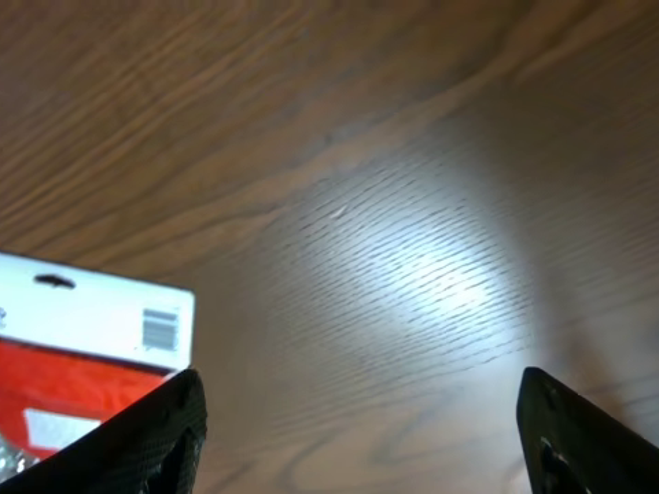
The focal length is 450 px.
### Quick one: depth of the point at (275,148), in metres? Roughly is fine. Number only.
0.25

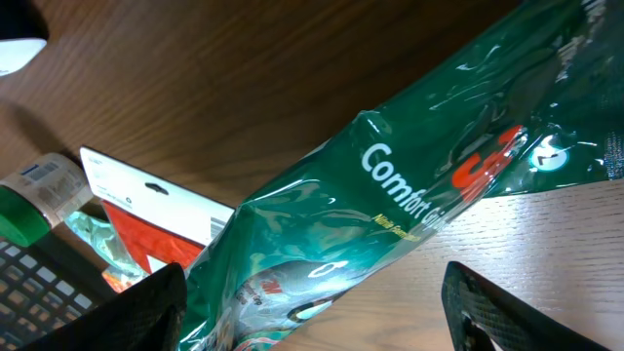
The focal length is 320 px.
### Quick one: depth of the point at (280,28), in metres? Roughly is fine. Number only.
0.17

